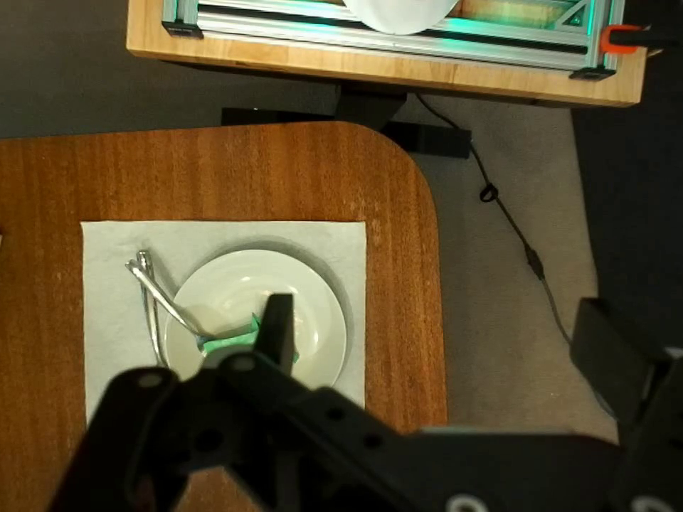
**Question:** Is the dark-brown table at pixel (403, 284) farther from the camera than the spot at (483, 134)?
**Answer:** Nope

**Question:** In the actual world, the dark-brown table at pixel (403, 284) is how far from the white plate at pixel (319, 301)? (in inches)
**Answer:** About 4.4 in

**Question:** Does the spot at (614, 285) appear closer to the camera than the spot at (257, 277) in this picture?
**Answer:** Nope

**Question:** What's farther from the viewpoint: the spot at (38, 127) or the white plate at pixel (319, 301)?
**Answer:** The spot at (38, 127)

